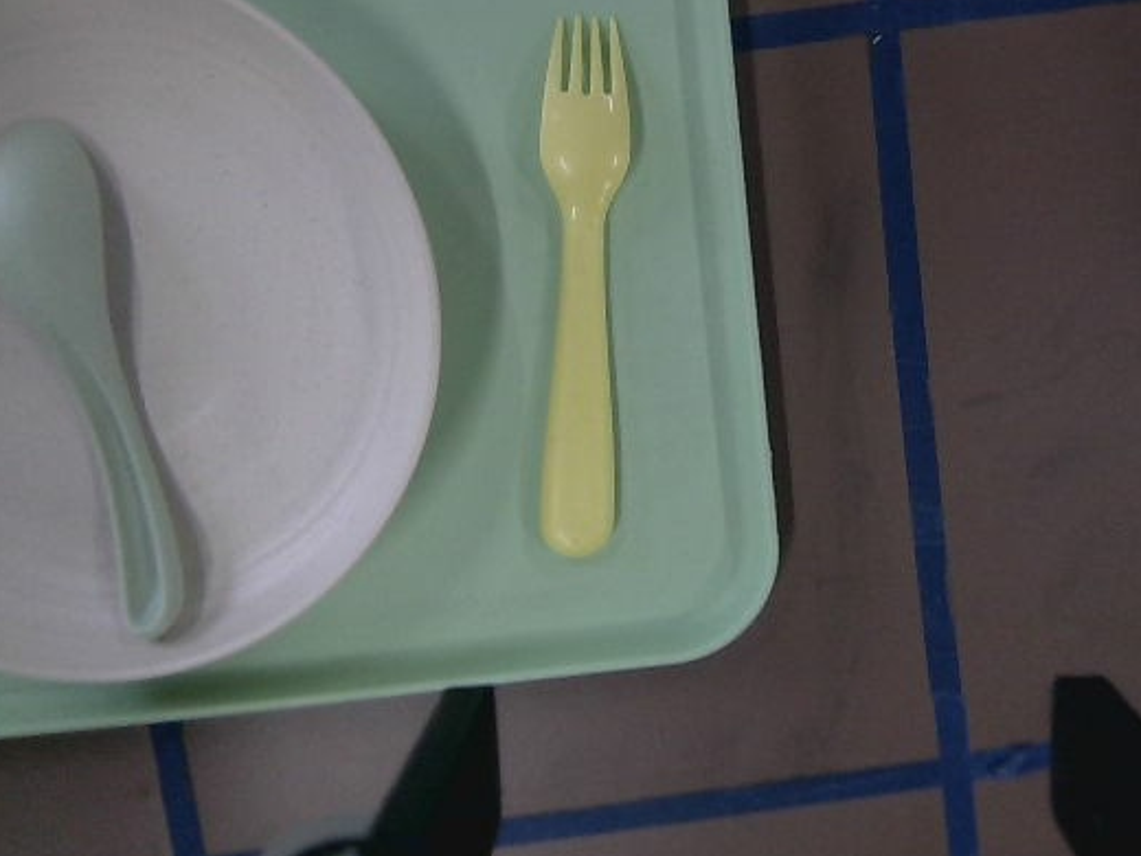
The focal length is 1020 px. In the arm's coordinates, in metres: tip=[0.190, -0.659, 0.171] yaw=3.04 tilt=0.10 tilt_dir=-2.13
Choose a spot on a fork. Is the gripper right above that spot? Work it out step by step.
Fork: at (584, 290)
Spot straight below the gripper: (715, 528)
Gap right in the picture: about -0.039 m
Gap up in the picture: about 0.073 m
Picture right, in the arm's axes = (cos(yaw), sin(yaw)) = (cos(3.04), sin(3.04)) = (-0.995, 0.101)
Picture up, in the arm's axes = (-sin(yaw), cos(yaw)) = (-0.101, -0.995)
Move = gap right * picture right + gap up * picture up = -0.039 * (-0.995, 0.101) + 0.073 * (-0.101, -0.995) = (0.031, -0.077) m
Goal = tip + move = (0.190, -0.659) + (0.031, -0.077) = (0.221, -0.736) m
Distance to move = sqrt(0.031^2 + (-0.077)^2) = 0.083 m
Lined up (within 0.02 m)? 0.083 >= 0.02, so no
